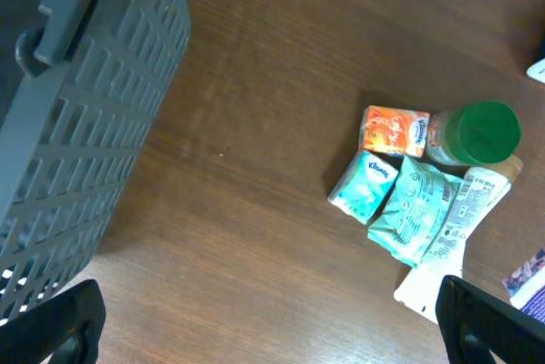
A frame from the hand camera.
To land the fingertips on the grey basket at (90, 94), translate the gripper 11.5cm left, 2.6cm up and 14.3cm forward.
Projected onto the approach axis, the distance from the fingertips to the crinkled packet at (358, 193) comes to 27.2cm.
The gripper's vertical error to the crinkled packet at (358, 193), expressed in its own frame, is 11.7cm down.
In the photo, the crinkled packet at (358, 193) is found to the right of the gripper.
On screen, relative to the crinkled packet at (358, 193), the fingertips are lower.
